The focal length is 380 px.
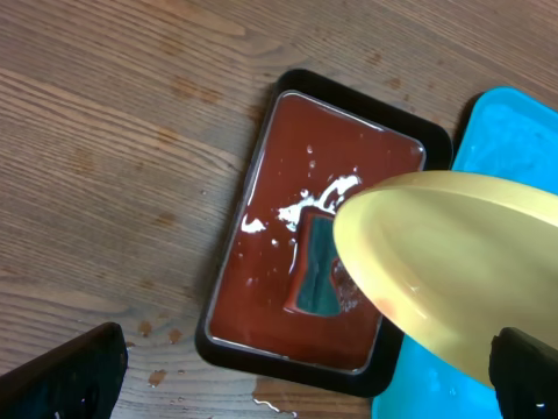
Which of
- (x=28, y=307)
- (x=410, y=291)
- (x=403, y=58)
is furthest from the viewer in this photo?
(x=403, y=58)

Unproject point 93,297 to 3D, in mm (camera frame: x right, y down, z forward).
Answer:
(-161, 77, 342)

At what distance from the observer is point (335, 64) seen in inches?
15.25

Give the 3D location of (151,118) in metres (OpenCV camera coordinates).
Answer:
(-0.116, -0.083, 0.356)

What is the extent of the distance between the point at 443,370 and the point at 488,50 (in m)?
0.366

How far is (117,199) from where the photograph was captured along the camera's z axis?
1.142ft

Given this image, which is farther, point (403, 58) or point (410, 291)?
point (403, 58)

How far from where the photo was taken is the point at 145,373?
34.6 centimetres

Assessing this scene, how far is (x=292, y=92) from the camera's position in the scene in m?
0.371

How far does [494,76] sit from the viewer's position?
420mm

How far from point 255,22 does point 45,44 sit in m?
0.186

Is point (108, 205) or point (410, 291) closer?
point (410, 291)

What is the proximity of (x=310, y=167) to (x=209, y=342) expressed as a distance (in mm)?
190

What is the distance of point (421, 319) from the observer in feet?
0.816

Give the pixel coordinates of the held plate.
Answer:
(505, 279)

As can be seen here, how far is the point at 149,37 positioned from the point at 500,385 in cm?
37.9

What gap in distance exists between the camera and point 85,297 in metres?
0.341

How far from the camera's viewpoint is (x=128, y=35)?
355 millimetres
